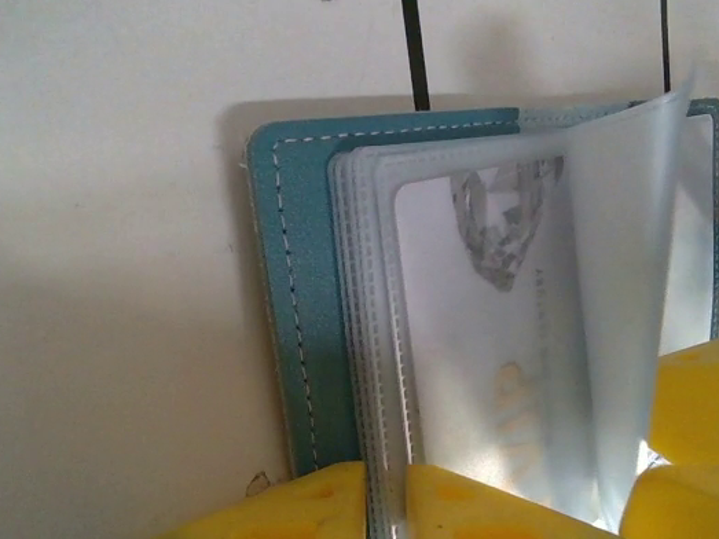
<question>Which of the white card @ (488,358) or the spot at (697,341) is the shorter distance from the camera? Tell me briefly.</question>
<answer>Pretty sure it's the white card @ (488,358).</answer>
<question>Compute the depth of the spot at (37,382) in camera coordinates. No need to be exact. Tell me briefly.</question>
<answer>I'd estimate 69 millimeters.</answer>
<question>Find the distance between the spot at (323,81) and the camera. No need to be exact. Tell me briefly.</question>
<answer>91 millimeters.</answer>
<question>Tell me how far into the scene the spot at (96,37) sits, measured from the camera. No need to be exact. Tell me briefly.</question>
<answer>The camera is 72 millimeters from the spot at (96,37).</answer>
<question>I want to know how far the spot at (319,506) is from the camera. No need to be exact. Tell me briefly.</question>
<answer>The depth is 74 millimeters.</answer>
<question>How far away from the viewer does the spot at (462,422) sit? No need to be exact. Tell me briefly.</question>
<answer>The spot at (462,422) sits about 96 millimeters away.</answer>
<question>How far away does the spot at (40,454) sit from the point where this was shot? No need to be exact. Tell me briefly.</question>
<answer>Around 69 millimeters.</answer>
